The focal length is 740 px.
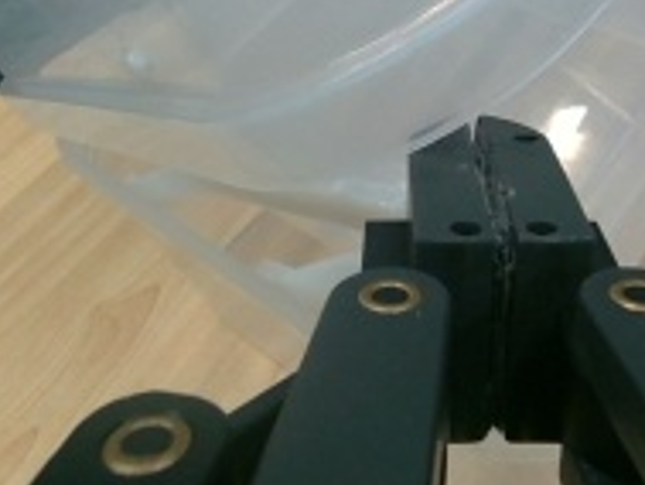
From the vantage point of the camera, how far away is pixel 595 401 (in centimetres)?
7.7

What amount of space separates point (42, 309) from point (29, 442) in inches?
2.28

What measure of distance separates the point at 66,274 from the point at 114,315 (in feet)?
0.115

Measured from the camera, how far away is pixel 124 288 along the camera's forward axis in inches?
12.57

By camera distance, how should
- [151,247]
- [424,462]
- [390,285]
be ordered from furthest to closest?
[151,247], [390,285], [424,462]

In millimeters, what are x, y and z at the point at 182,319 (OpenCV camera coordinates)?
(-53, 29, 302)

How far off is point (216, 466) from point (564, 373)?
45 millimetres

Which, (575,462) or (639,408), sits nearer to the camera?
(639,408)

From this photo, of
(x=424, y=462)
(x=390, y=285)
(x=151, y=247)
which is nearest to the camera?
(x=424, y=462)

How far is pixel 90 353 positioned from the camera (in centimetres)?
30.5

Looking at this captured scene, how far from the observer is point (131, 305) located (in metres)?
0.313

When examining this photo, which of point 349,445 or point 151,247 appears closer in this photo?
point 349,445

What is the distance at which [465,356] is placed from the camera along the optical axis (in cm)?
8.9

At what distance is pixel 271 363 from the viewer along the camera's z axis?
0.914ft

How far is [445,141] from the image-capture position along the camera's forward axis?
0.414ft

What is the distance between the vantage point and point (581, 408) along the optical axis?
0.262 ft

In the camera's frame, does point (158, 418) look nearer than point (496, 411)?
Yes

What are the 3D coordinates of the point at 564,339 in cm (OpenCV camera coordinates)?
(2.9, 1.2, 8.7)

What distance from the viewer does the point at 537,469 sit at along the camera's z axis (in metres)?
0.229

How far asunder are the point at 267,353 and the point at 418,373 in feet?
0.714

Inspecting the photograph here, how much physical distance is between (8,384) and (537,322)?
26.8cm

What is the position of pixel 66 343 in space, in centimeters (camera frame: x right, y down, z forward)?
(-9.9, 3.9, 31.1)

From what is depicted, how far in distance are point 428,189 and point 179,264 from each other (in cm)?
23.1
